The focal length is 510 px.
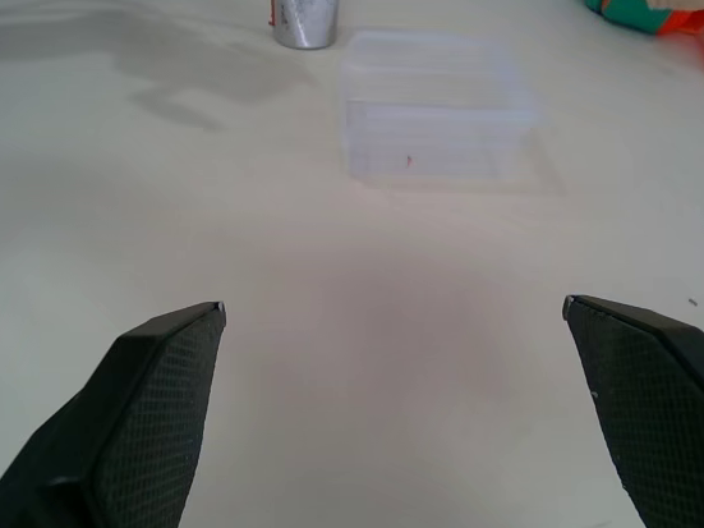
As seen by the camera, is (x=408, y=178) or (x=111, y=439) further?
(x=408, y=178)

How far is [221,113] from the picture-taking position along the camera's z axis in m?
0.34

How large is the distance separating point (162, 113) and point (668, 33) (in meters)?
0.49

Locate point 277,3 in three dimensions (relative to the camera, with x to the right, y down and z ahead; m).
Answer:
(-0.056, -0.197, 0.381)

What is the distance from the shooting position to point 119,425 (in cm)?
6.1

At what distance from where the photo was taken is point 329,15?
1.293ft

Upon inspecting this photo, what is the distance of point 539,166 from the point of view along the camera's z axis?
318mm

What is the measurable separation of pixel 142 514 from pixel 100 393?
0.02 metres

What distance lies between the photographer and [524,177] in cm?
30.9

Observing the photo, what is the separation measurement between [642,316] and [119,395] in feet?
0.26

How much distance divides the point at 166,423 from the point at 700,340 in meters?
0.08

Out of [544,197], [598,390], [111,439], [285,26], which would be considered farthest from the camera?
[285,26]

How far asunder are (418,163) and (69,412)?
27.0 cm

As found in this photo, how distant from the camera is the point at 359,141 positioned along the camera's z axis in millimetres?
324

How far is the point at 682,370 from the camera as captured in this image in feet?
0.22

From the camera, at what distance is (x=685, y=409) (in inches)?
2.60

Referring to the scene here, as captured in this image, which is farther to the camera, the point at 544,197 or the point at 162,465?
the point at 544,197

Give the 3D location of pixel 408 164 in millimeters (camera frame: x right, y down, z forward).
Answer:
(34, -61, 307)

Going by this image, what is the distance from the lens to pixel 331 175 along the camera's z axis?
0.981ft

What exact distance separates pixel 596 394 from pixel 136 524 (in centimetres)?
7.8

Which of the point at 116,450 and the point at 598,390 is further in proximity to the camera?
the point at 598,390

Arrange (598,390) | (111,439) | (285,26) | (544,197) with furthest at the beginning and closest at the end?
(285,26), (544,197), (598,390), (111,439)

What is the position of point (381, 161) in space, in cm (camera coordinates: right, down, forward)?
(1.8, -6.3, 30.9)
